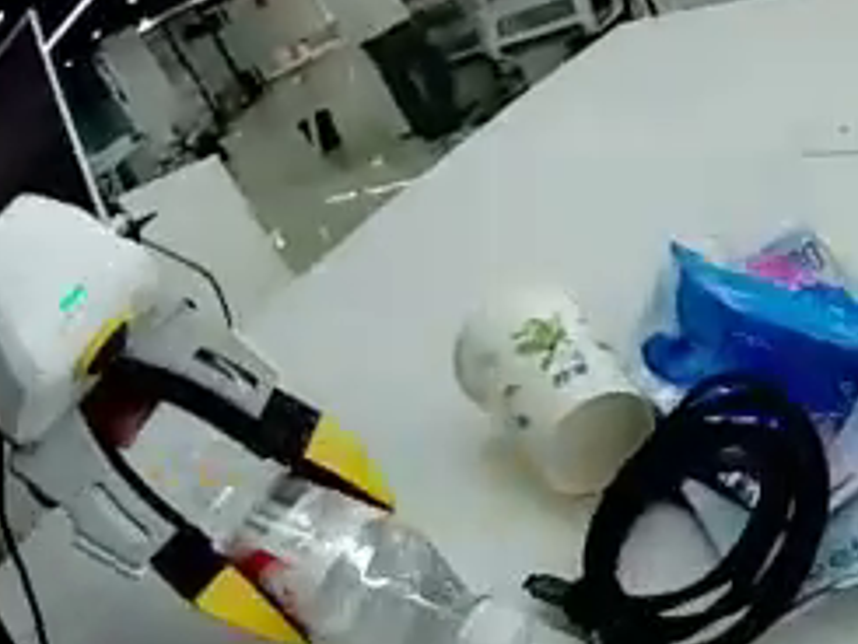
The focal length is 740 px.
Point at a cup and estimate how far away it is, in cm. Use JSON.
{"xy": [555, 386], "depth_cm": 29.1}
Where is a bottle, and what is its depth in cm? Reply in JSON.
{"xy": [358, 582], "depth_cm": 25.0}
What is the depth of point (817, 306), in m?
0.256
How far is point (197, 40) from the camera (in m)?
4.818
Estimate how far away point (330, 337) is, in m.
0.564
